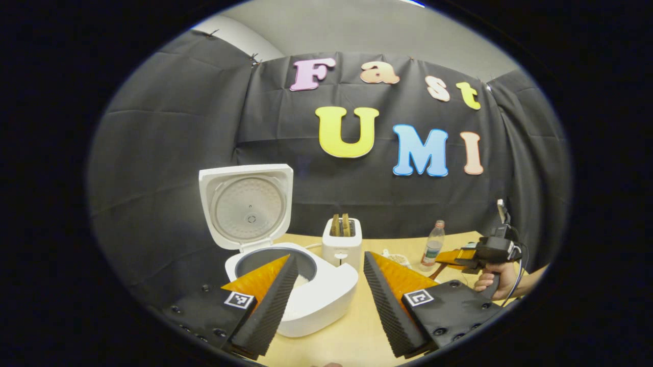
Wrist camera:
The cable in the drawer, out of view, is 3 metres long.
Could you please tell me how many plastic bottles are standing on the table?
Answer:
There is one bottle on the table.
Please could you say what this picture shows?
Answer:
It shows a wide-angle view of a gripper in front of a table with white kitchen appliances, with colourful letters on a black backdrop behind.
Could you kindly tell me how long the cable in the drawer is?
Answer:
The cable in the drawer is 3 metres long.
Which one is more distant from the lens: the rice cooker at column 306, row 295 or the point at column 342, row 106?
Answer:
point at column 342, row 106
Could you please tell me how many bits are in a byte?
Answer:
Eight bits.
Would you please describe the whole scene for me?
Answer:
A light wooden table holds a white appliance with its lid open, a white toaster and a bottle, with black fabric hung behind them. Colourful letters on the fabric spell "Fast UMI". Dark and orange gripper fingers reach in from the bottom, and a hand holds another device on the right.
